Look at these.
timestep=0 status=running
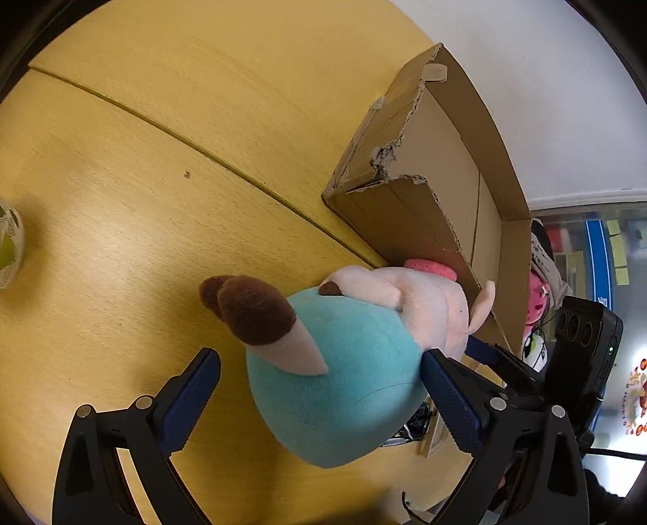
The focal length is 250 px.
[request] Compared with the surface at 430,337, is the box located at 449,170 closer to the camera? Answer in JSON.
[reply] {"result": false}
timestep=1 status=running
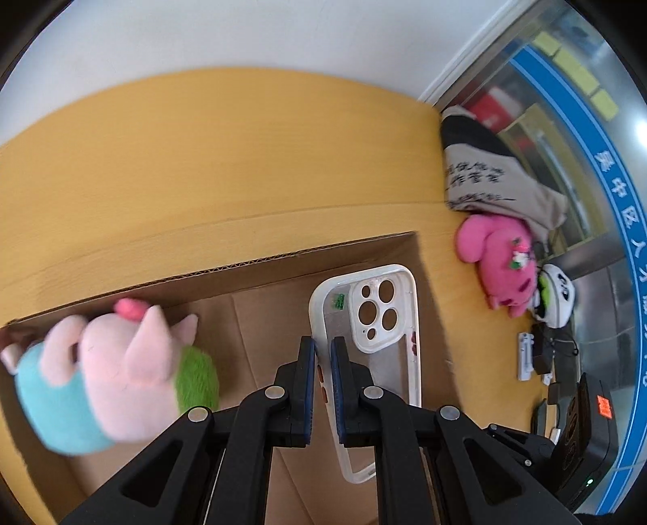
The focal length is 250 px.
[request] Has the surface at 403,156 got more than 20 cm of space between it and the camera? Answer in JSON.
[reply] {"result": true}
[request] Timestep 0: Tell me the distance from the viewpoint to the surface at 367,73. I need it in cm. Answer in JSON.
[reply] {"result_cm": 21.9}
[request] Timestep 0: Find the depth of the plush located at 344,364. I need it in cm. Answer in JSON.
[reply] {"result_cm": 9.8}
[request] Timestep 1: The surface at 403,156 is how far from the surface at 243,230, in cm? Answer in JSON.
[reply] {"result_cm": 34.1}
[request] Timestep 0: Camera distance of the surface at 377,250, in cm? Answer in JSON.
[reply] {"result_cm": 20.2}
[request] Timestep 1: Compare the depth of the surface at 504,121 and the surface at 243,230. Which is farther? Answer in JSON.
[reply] {"result": "surface at 504,121"}
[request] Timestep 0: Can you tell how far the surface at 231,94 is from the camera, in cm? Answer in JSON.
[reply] {"result_cm": 13.4}
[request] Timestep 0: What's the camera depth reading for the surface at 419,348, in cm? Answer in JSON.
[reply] {"result_cm": 10.6}
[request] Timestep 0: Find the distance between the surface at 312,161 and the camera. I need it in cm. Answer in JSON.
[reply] {"result_cm": 17.3}
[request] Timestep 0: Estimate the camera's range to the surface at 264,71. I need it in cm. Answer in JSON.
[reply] {"result_cm": 14.7}
